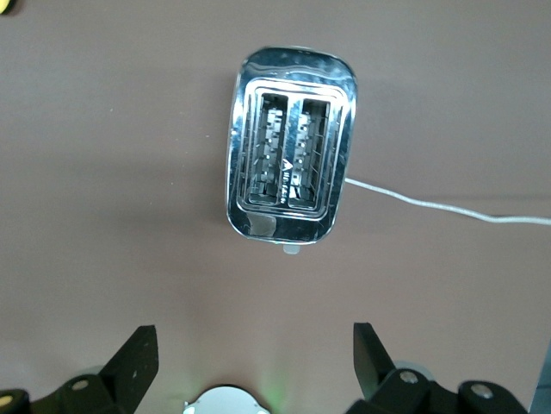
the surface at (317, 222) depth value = 446 millimeters
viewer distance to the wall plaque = Not in view
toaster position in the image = (288, 172)
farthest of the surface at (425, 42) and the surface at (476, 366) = The surface at (476, 366)
